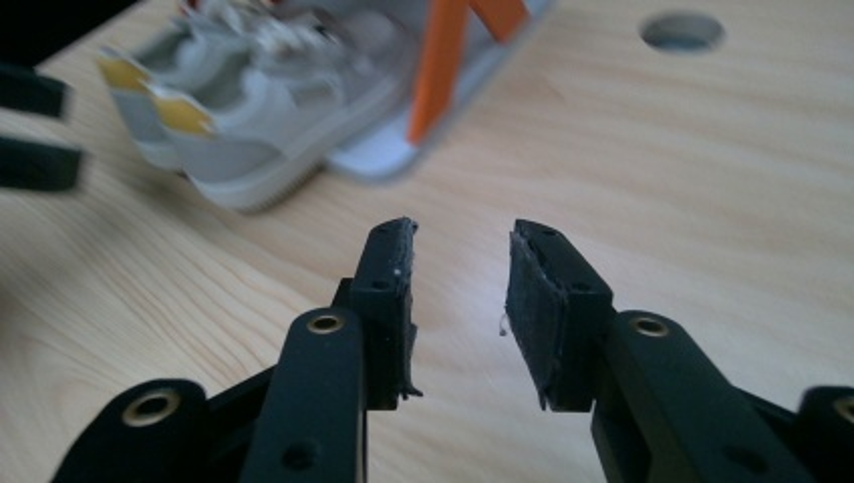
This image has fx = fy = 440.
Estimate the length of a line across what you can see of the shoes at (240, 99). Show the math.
True size ≈ 17.2 cm
Endpoints: (142, 149), (396, 22)
Size in the image = √((396 − 142)² + (149 − 22)²) = 284 px
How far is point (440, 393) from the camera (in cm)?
18.1
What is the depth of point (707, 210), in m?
0.208
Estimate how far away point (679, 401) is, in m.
0.055
